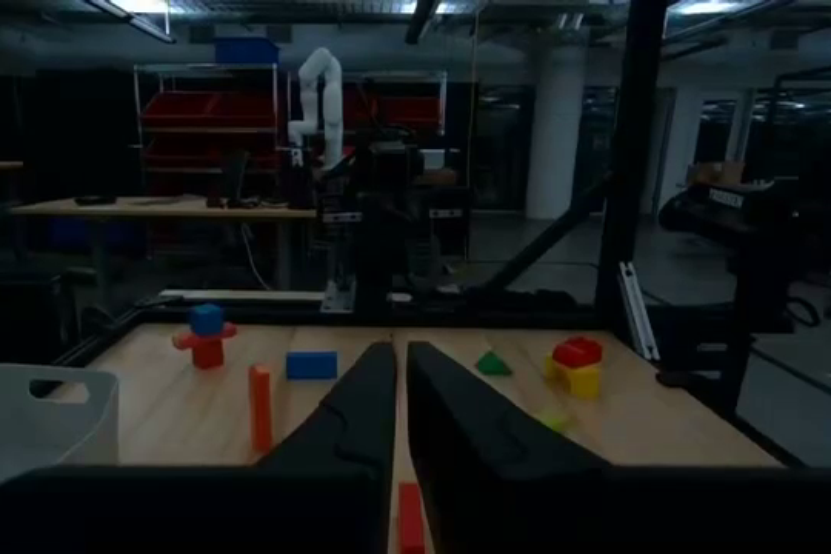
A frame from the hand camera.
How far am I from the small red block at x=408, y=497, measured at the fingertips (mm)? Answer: 279 millimetres away.
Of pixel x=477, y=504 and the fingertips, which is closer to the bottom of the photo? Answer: Pixel x=477, y=504 is nearer the bottom of the photo than the fingertips.
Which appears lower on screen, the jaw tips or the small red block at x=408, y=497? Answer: The small red block at x=408, y=497 is lower in the photo.
